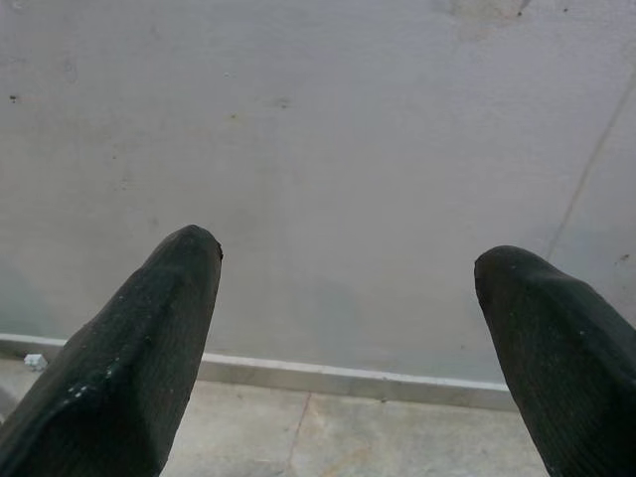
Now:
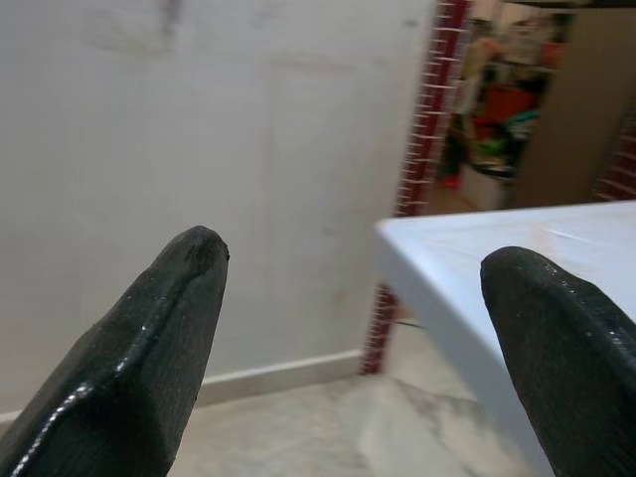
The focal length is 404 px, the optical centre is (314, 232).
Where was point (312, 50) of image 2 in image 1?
out of view
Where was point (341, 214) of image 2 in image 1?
out of view
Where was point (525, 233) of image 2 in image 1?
out of view
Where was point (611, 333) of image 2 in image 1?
on the gripper
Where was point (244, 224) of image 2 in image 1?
[527, 231]
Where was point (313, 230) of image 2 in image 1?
[611, 253]
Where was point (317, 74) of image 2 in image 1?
out of view
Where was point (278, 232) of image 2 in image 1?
[564, 247]
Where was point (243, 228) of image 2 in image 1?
[524, 236]
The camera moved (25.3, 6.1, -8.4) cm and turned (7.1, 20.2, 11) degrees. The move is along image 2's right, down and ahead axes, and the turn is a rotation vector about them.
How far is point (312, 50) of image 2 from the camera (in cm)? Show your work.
Match in image 1: out of view, so can't triangulate
Depth ≈ 76.3 cm
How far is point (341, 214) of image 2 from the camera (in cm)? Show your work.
Match in image 1: out of view, so can't triangulate
Depth ≈ 90.3 cm
